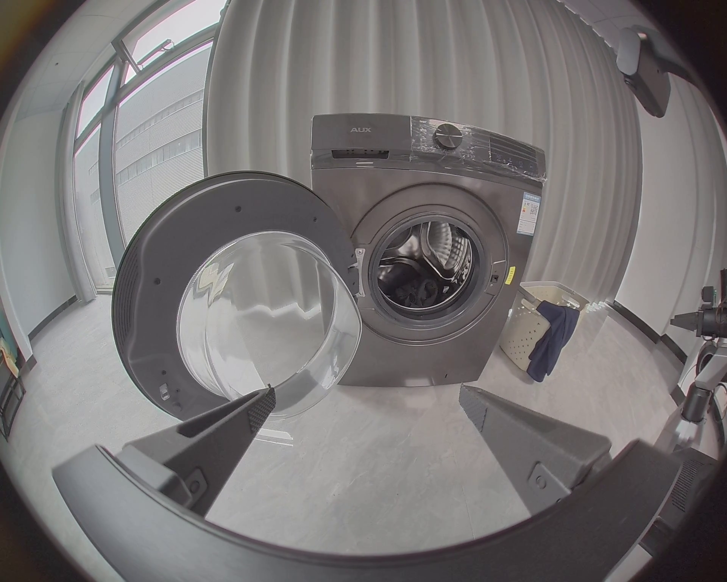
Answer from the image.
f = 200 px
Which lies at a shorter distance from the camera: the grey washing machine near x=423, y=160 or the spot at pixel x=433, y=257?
grey washing machine near x=423, y=160

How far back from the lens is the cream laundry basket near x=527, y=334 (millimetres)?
694

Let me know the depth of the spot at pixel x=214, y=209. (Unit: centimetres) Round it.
19

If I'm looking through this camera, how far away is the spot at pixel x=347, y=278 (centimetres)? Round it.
43

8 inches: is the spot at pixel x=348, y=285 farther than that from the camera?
yes

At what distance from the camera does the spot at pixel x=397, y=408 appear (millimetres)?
631

